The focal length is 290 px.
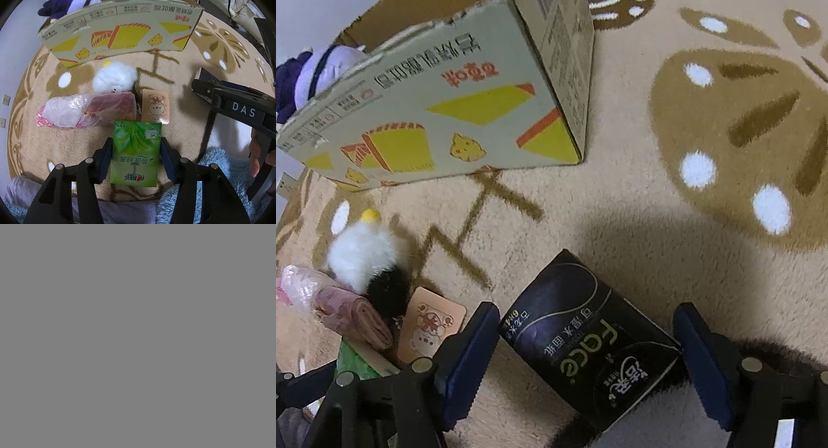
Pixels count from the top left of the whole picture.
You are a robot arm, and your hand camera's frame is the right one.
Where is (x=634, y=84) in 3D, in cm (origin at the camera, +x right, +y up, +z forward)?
(5.4, 9.5, 17.6)

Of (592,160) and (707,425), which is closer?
(707,425)

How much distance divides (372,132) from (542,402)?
0.18 m

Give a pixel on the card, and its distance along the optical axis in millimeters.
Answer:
(432, 327), 154 millimeters

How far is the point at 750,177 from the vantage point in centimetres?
13.0

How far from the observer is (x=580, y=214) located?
156 mm

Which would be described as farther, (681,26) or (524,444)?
(681,26)

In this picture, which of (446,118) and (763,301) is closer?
(763,301)

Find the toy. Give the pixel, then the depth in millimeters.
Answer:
(361, 257), 148 millimeters

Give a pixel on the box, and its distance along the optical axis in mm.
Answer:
[456,106], 125 mm

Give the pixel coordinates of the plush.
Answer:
(305,77)

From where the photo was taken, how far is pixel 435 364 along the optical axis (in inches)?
3.02

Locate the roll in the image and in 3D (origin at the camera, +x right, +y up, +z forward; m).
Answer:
(347, 313), at (-0.121, -0.050, 0.134)

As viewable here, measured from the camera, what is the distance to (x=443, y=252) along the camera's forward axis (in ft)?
0.58

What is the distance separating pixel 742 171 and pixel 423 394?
0.17m

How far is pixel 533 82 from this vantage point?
109 millimetres

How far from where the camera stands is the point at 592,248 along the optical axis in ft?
0.48

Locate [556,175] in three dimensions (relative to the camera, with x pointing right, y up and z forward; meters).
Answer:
(0.003, 0.028, 0.169)

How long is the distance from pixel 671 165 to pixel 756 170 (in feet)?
0.16

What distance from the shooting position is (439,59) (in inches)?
3.80

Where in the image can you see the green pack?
(351,361)

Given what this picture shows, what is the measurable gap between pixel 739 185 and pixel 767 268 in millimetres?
47

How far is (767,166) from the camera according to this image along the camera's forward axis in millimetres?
128
